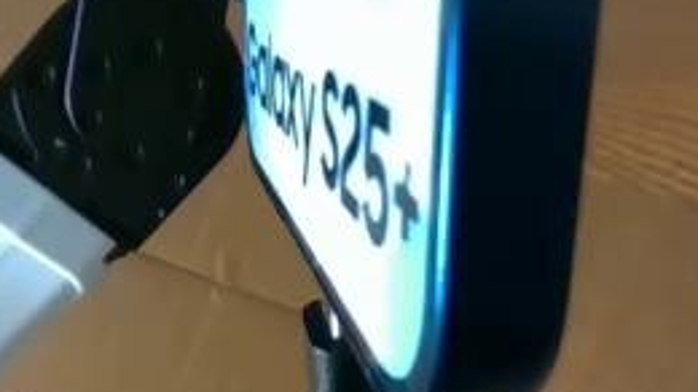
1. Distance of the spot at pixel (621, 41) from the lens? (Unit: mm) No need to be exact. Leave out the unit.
736
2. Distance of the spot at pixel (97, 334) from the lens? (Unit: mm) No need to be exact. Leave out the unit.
896
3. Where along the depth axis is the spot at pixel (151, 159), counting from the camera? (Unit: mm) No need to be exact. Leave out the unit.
229
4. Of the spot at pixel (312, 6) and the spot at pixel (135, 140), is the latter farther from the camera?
yep
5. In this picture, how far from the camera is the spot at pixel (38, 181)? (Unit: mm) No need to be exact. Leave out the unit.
228
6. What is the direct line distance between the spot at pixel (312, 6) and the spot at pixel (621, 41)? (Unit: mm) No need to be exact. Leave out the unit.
711
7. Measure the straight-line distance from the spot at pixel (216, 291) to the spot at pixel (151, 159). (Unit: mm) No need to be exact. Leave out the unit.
701
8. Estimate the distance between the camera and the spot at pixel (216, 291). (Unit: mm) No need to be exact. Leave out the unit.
916
